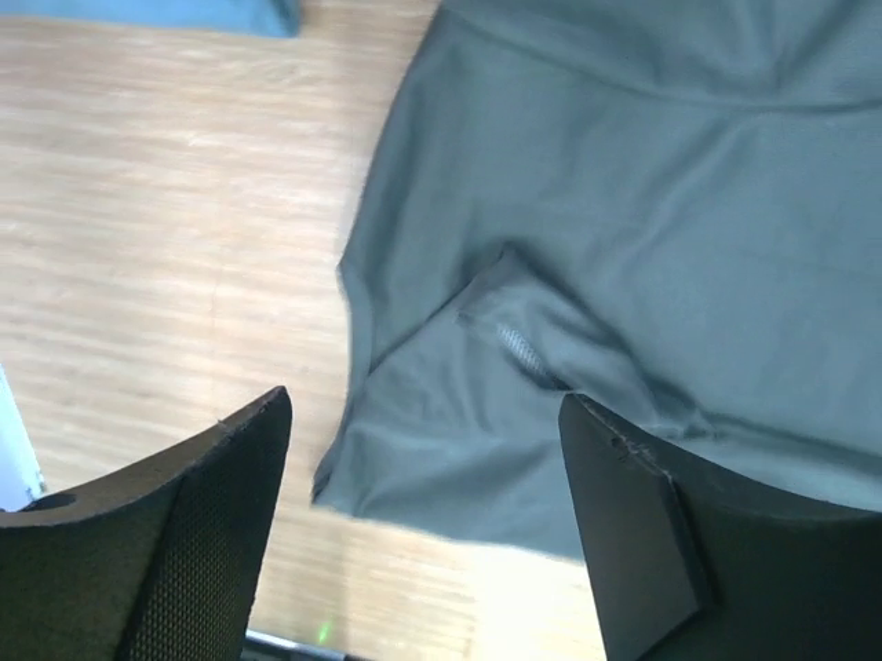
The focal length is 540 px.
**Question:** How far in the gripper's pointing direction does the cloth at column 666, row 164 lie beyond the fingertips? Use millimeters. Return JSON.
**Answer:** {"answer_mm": 122}

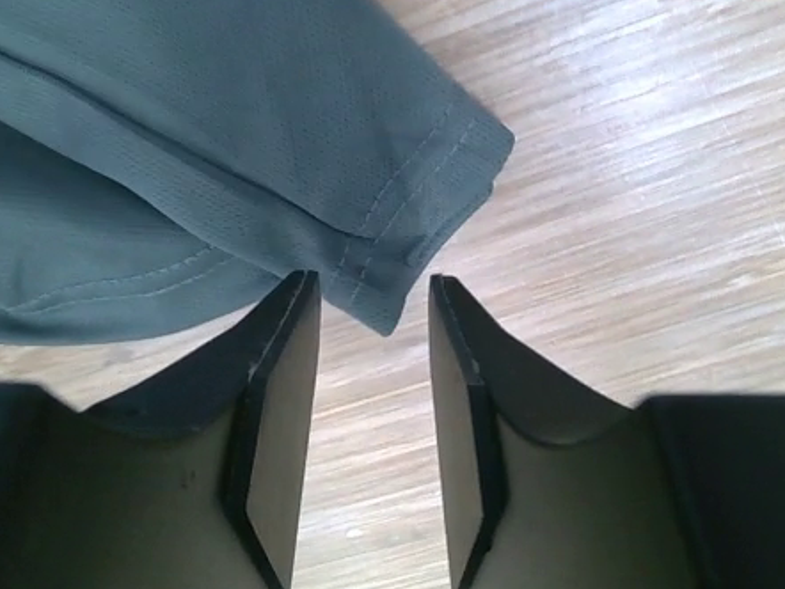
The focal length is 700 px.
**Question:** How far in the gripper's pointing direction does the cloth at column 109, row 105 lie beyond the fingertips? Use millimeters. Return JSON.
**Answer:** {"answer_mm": 37}

